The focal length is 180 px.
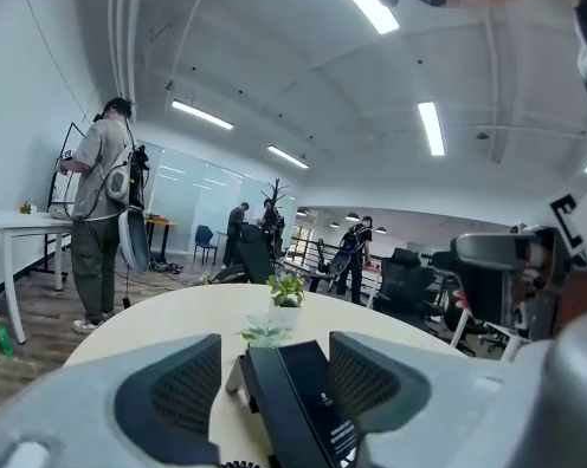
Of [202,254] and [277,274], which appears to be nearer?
[277,274]

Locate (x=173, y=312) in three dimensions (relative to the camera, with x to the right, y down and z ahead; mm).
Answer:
(-289, 188, 351)

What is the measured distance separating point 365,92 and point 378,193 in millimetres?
2390

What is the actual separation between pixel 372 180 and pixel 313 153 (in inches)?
74.62

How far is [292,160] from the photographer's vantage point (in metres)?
4.370

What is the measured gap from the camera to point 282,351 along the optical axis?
0.192m

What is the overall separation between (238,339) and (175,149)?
465.2cm

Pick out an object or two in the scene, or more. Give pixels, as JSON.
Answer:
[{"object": "long black bar", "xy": [272, 423]}]

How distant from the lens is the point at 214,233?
428.5 cm

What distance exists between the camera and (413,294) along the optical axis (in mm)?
1793

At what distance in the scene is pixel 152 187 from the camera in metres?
3.247

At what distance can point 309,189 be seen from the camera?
5.918 m

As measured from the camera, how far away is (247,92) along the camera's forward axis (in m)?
3.202

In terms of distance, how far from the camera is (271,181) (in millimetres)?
5377

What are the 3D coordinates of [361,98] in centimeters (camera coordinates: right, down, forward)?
(129.1, -253.3, 286.4)

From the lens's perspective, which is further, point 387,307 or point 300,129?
point 300,129

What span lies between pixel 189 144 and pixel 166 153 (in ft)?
1.970

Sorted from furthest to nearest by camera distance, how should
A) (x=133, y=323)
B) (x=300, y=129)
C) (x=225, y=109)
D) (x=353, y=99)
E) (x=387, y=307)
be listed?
(x=300, y=129) > (x=225, y=109) > (x=353, y=99) > (x=387, y=307) > (x=133, y=323)
